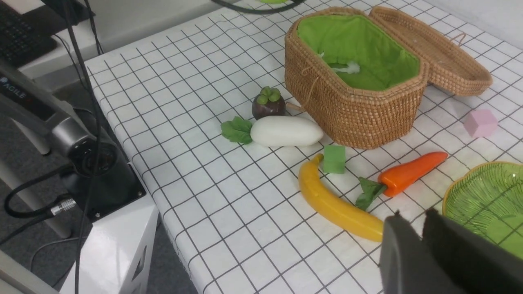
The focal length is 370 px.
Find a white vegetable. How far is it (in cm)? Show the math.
Position in the image: (278, 131)
Opposite edges: (250, 131), (322, 131)
Apparent size = 322 - 250 = 72 px
True size ≈ 12.7 cm
Distance = focal length × true size / apparent size = 370 × 12.7 / 72 = 65.3 cm
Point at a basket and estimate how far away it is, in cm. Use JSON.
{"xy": [364, 117], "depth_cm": 59.3}
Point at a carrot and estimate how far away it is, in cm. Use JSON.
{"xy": [402, 174], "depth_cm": 57.7}
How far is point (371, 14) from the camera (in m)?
0.751
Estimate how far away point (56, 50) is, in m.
0.879
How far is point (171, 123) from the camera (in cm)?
72.8
